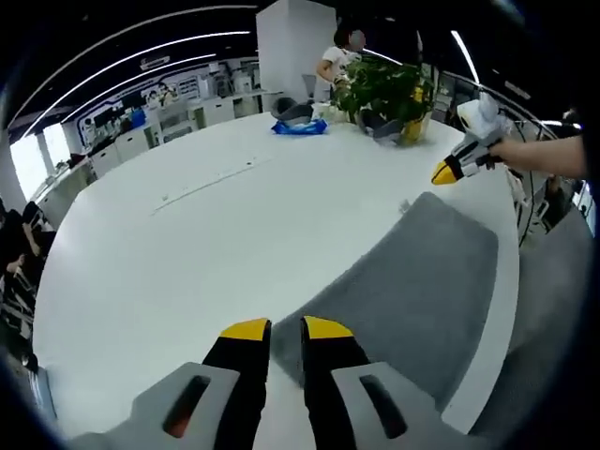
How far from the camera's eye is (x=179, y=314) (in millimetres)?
177

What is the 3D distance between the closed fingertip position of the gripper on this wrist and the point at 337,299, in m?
0.08

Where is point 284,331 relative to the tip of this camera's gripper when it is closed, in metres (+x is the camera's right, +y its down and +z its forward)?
(-0.005, 0.045, 0.042)

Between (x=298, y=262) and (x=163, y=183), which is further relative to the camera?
(x=163, y=183)

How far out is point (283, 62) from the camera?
7.835ft

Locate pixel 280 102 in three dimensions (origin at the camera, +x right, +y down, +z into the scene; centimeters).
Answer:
(-4.1, -44.2, 59.9)

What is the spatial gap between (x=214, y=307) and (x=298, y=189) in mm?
232

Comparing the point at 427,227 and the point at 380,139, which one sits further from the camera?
the point at 380,139

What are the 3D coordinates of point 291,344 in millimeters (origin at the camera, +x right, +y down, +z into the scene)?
(-1, 104, 156)

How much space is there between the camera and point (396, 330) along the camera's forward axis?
155 mm

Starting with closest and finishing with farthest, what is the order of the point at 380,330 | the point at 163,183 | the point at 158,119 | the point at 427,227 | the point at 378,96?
the point at 380,330, the point at 427,227, the point at 163,183, the point at 378,96, the point at 158,119

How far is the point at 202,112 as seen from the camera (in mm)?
2054

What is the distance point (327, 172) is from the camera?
15.07 inches

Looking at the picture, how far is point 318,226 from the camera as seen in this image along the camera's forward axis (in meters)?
0.27

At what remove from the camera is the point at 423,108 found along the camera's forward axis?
48.3cm

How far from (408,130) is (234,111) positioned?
2.52 meters

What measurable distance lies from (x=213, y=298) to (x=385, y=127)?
1.930 ft

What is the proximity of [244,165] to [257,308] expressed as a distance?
33.6 cm

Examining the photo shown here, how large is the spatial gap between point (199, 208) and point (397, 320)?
1.082 ft

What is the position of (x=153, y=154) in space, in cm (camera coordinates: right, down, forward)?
(-56.0, -29.8, 61.5)

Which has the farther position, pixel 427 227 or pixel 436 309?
pixel 427 227

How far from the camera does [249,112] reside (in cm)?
268.0

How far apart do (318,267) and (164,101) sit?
349.5 cm

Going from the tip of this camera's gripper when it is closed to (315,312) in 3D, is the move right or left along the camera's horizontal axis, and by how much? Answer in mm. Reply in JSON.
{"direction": "right", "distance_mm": 25}

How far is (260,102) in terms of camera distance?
282.6cm

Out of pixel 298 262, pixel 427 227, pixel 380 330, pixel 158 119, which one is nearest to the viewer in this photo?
pixel 380 330

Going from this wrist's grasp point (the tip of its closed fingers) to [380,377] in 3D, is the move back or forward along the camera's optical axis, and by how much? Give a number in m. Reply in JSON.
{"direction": "back", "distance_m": 0.075}
